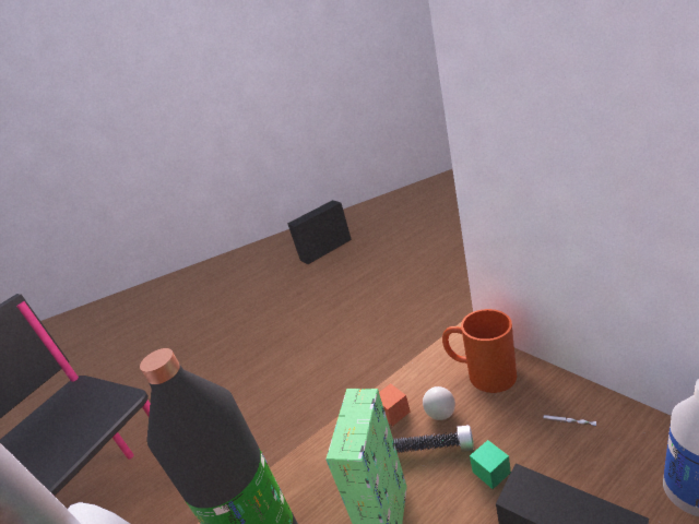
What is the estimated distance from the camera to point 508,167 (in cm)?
59.9

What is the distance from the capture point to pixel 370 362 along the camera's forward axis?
7.062 feet

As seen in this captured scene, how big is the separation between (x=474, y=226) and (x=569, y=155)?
0.629ft

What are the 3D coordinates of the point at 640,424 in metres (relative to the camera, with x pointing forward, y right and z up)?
(0.595, 0.368, -0.205)

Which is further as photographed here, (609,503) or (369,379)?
(369,379)

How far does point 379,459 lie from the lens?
1.626 feet

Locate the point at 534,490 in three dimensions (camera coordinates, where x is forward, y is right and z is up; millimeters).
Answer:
(506, 199, -246)

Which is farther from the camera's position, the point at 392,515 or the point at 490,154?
the point at 490,154

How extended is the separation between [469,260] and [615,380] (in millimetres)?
259

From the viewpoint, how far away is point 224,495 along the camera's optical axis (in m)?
0.458

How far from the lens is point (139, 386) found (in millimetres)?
2423

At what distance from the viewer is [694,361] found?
21.07 inches

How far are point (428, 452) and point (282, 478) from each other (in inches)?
8.13

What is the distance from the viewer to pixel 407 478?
609 millimetres

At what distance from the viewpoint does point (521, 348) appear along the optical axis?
75.0 cm

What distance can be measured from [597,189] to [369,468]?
15.21 inches
